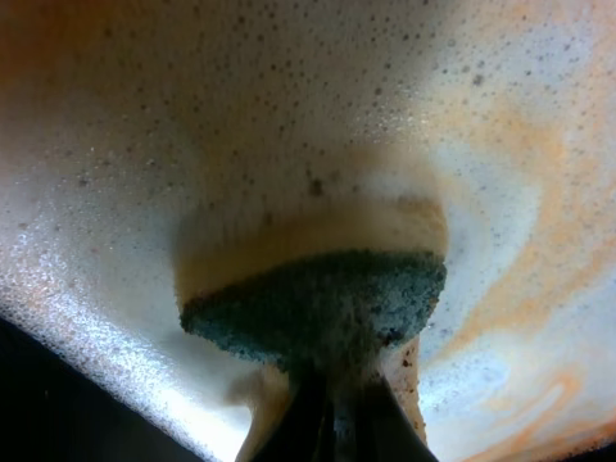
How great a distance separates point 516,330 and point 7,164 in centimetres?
13.1

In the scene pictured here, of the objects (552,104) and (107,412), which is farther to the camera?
(107,412)

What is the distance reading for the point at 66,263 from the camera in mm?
83

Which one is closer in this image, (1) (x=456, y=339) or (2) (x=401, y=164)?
(2) (x=401, y=164)

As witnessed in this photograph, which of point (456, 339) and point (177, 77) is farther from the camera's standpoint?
point (456, 339)

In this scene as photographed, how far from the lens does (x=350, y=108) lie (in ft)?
0.226

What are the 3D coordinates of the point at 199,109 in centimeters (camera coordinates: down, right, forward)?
(-1.9, -1.7, 6.6)

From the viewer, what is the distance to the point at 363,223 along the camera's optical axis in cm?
8.3

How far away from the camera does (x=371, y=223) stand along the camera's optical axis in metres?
0.084

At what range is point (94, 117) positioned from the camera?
0.215 feet

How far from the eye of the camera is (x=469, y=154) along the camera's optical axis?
3.08 inches

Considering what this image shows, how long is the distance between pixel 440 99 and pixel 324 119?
0.068ft

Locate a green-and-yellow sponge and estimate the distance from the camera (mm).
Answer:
(320,302), 86 mm

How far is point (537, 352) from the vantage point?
0.435 feet

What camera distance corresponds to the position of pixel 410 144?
0.247ft

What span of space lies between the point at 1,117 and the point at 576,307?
5.67 inches

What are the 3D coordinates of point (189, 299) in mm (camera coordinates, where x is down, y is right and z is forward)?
(15, -25, 91)

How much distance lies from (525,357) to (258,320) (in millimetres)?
98
